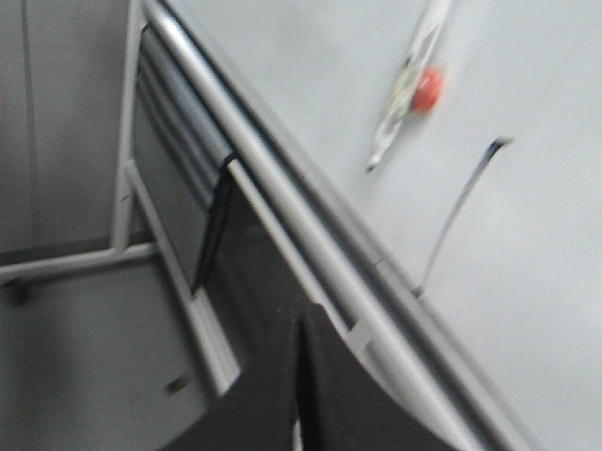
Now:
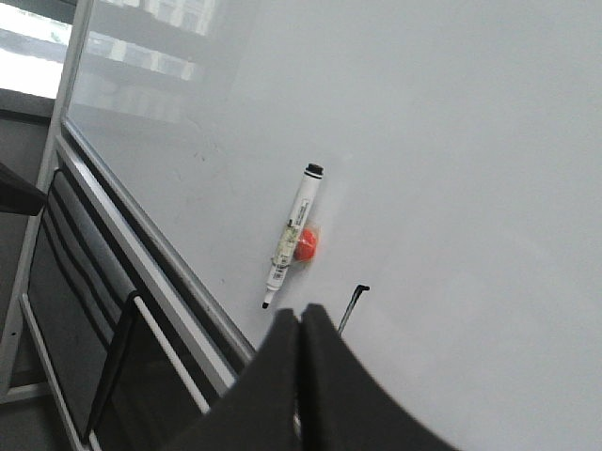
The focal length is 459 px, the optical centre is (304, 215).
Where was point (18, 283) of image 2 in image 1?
[123, 149]
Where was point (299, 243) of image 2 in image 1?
[418, 88]
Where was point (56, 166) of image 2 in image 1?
[143, 24]
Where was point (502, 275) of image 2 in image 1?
out of view
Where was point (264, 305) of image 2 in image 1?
[369, 169]
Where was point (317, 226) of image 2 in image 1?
[444, 63]
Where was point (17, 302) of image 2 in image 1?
[125, 167]
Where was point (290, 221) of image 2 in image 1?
[408, 59]
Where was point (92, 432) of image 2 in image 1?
[201, 287]
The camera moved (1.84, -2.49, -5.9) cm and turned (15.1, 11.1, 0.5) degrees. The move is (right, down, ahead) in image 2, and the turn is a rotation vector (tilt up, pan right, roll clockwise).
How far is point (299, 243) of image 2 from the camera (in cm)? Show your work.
Same point in image 1: (418, 88)
Lens distortion: small
Without the rotation = (418, 88) rotated by (-15.1, -11.1, -0.5) degrees = (323, 214)
Shift in y = 214 - 243 = -29 px
Pixels from centre = 214 - 215 = -1 px
Depth = (focal length * move down - pixels from centre * move ahead) / shift = (459 * (-2.49) - (-1) * (-5.9)) / (-29) = (-1142.91 - 5.9) / (-29) = -1148.81 / (-29) = 39.6 cm
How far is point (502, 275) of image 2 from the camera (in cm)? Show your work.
Same point in image 1: out of view, so can't triangulate
Depth by eye ≈ 28.5 cm
